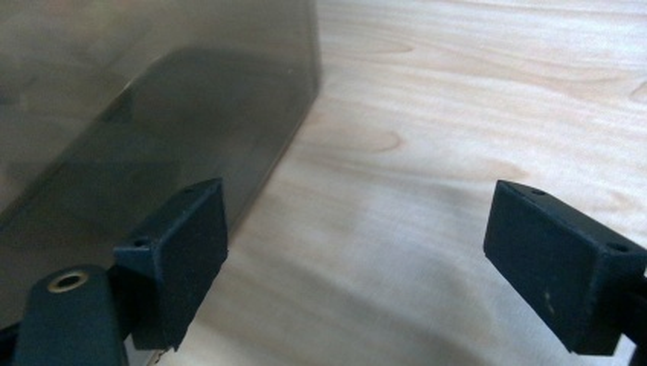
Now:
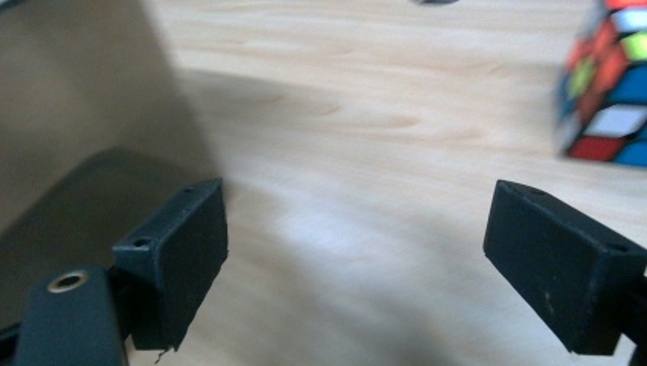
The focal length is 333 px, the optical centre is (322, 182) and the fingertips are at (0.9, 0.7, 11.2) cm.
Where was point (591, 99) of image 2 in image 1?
out of view
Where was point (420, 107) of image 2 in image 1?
[525, 150]
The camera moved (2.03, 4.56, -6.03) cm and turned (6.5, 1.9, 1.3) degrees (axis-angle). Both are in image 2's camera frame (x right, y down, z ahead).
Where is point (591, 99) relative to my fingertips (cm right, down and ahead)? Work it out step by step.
Same point in image 1: out of view, so can't triangulate
Depth ≈ 14.3 cm
Right of the camera ≈ 11.7 cm
Down from the camera ≈ -3.6 cm
From the fingertips = (right, down, depth) - fingertips = (11.7, -3.6, 14.3) - (0.9, 0.7, 11.2) = (10.8, -4.3, 3.1) cm
Between the fingers? no
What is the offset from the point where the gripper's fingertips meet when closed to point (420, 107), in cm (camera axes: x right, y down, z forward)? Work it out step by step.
Same point in image 1: (525, 150)
Lens distortion: small
Corrected for the turn = (525, 150) rotated by (-6.5, -1.9, -1.3) degrees = (509, 184)
Disparity in x = 509 - 420 = 89 px
Pixels from centre = 509 - 322 = 187 px
Depth = (focal length * move right - pixels from centre * move ahead) / disparity = (333 * 2.03 - 187 * (-6.03)) / 89 = (675.99 - (-1127.61)) / 89 = 1803.6 / 89 = 20.3 cm
Right of the camera = (x - centre x) * depth / focal length = (420 - 322) * 20.3 / 333 = 6.0 cm
Down from the camera = (y - centre y) * depth / focal length = (107 - 182) * 20.3 / 333 = -4.6 cm
From the fingertips = (right, down, depth) - fingertips = (6.0, -4.6, 20.3) - (0.9, 0.7, 11.2) = (5.1, -5.3, 9.1) cm
Between the fingers? no
